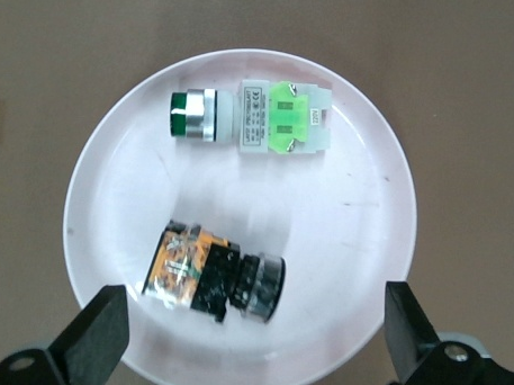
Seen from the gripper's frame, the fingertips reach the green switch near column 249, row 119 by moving 0.3 in left, 2.4 in up and 2.3 in forward.
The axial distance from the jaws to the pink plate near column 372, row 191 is 3.7 in.
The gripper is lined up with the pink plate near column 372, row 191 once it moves 2.4 in right and 0.7 in up.
